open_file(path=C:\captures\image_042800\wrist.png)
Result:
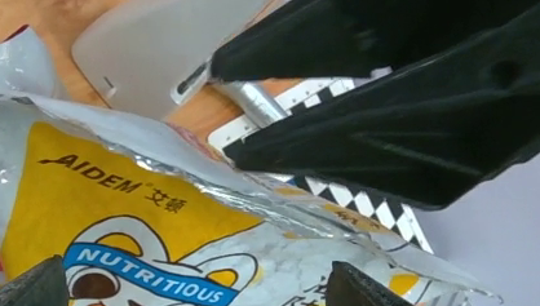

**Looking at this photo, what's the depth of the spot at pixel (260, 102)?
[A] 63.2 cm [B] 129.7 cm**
A

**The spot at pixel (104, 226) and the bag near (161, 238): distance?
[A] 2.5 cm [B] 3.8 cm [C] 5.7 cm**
A

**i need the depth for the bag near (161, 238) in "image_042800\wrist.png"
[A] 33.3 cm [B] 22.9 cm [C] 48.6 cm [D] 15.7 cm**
B

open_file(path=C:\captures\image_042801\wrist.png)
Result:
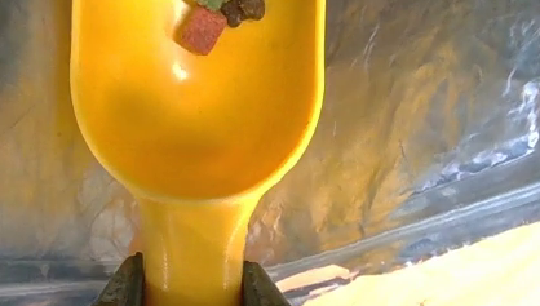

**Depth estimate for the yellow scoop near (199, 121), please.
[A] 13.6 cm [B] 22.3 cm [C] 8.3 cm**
A

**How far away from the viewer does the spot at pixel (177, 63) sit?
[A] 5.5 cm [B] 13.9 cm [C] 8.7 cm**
B

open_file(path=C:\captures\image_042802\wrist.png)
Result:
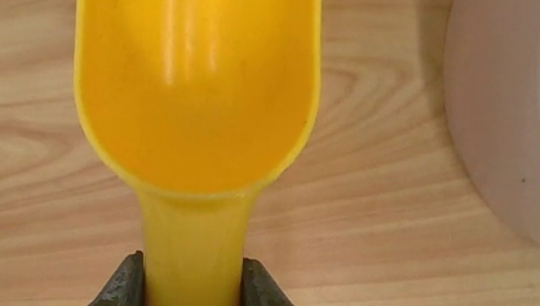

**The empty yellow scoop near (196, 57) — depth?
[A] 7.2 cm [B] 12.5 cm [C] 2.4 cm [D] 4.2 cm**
B

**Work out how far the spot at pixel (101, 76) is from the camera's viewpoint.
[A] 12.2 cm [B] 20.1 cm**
A

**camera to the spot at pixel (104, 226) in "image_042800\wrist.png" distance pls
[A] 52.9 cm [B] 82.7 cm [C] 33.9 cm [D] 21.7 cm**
D

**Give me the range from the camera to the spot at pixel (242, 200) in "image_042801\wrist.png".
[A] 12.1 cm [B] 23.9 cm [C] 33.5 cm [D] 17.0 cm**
A

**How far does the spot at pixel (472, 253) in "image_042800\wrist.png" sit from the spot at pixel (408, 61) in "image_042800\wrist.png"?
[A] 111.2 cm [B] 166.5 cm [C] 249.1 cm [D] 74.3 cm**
D

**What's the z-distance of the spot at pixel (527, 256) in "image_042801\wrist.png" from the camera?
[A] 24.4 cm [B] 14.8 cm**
A

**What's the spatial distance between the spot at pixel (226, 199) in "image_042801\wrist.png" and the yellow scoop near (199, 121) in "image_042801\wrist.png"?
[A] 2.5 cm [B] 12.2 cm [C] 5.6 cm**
A

